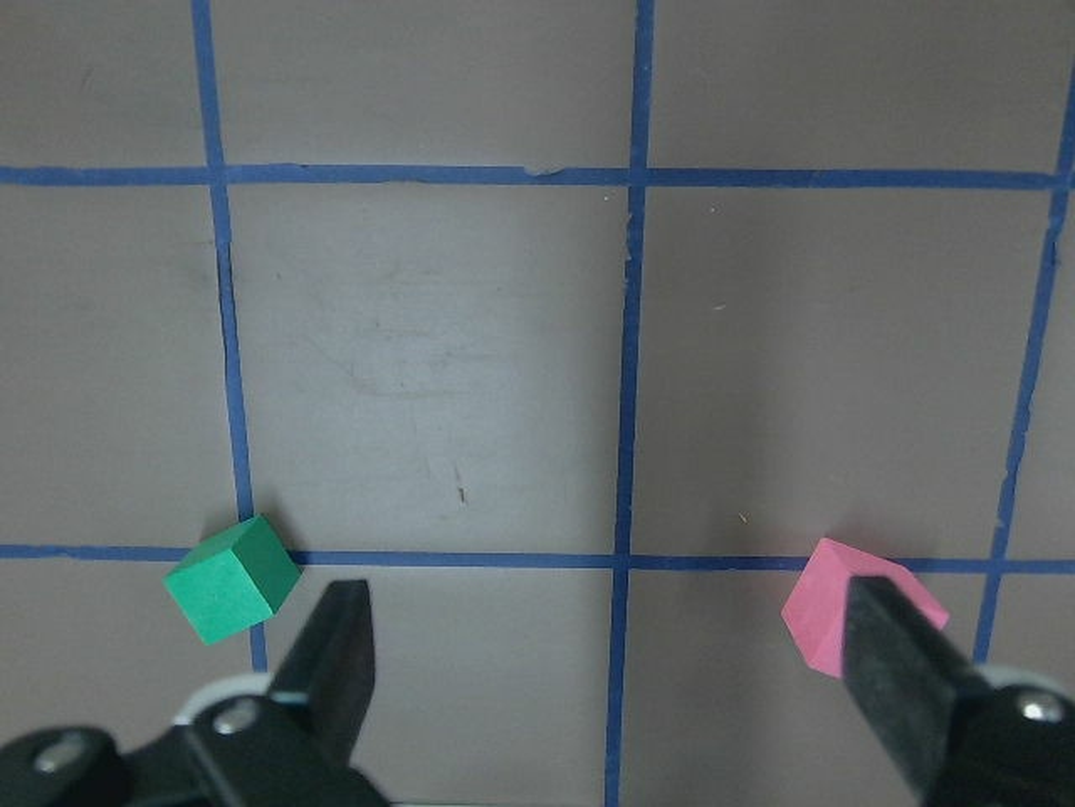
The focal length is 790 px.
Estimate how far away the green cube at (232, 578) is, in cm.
48.6
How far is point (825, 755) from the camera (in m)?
0.54
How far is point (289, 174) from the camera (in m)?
0.45
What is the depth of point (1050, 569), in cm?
50.2
